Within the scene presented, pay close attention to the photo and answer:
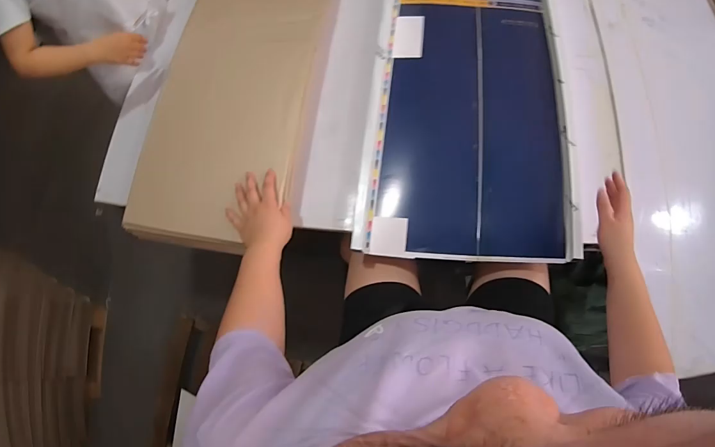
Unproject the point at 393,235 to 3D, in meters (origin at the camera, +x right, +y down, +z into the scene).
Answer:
(0.063, 0.022, 0.693)

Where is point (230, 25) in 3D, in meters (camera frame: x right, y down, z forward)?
(-0.305, -0.445, 0.793)

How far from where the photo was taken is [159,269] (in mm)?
1414

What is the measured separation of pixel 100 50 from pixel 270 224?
0.606m

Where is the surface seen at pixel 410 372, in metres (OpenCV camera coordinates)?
(0.042, 0.127, 0.311)

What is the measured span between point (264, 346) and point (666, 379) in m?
0.496

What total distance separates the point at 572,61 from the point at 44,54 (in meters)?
1.292

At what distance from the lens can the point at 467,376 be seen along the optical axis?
1.010 ft

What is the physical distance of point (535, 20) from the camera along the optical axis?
75.5 centimetres

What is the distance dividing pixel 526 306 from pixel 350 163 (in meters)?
0.767

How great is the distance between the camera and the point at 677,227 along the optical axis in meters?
0.589

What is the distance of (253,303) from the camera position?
53.6 cm

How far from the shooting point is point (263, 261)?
586 millimetres

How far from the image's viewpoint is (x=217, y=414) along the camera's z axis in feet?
0.946

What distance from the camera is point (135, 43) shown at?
2.344 feet

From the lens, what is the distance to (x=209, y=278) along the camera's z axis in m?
1.350
